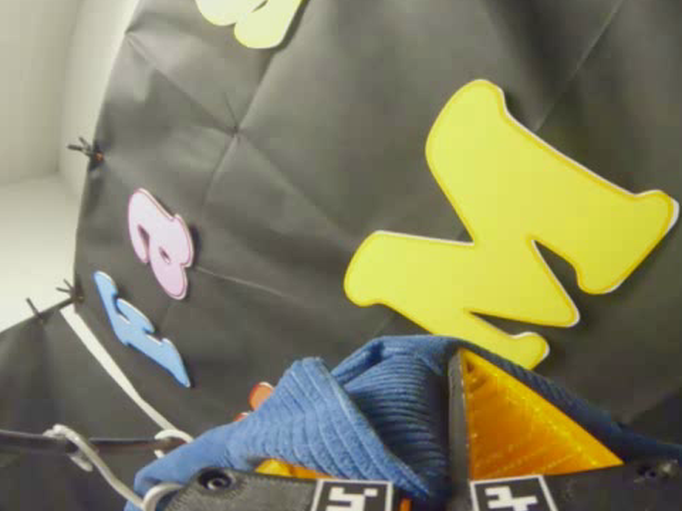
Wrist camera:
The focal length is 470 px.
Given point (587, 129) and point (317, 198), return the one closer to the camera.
point (587, 129)
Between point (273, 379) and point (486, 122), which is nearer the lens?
point (486, 122)
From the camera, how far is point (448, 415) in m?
~0.112 m
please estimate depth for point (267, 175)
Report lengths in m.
~0.634 m
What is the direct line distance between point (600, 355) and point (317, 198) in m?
~0.430 m
